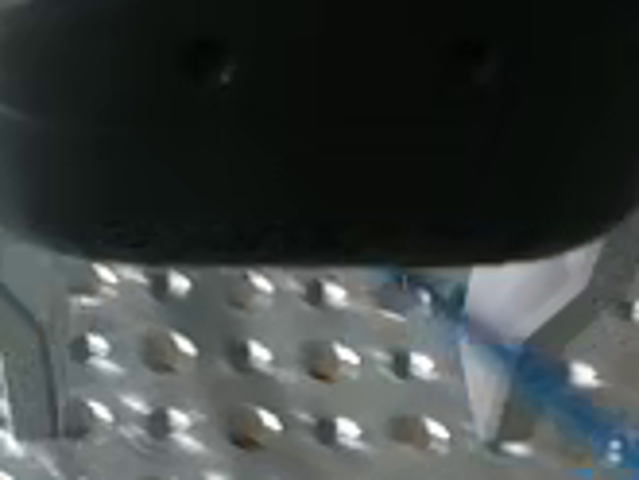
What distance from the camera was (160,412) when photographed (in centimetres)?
19.4

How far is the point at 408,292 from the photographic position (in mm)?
218

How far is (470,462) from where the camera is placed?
19.7 centimetres

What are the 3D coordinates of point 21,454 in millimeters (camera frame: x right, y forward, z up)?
(-48, 185, -35)

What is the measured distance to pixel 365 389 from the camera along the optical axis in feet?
0.666

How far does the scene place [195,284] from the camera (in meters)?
0.212

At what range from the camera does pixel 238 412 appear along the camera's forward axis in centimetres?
19.7

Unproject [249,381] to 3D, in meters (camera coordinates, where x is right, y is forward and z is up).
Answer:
(-0.012, 0.201, -0.024)

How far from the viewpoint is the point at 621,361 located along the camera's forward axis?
0.706ft

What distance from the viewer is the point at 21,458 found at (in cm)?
18.5

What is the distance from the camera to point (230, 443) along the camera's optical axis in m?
0.193

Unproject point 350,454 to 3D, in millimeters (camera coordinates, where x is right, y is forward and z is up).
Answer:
(5, 195, -36)
